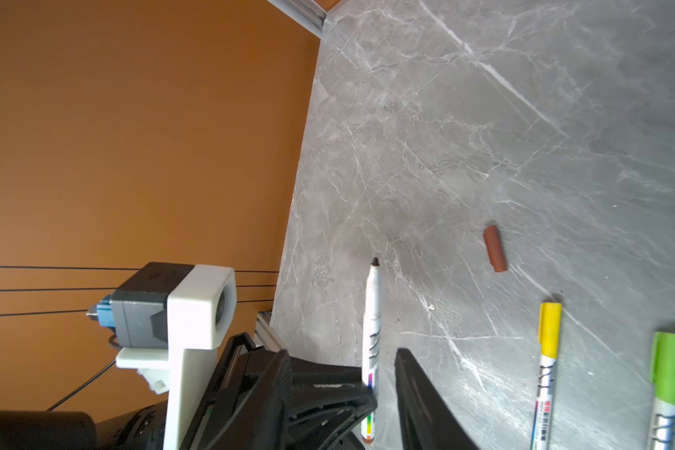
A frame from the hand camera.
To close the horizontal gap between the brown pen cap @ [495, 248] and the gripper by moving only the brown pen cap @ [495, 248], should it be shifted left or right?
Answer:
Left
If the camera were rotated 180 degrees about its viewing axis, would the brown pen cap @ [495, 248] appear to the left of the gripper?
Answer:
Yes
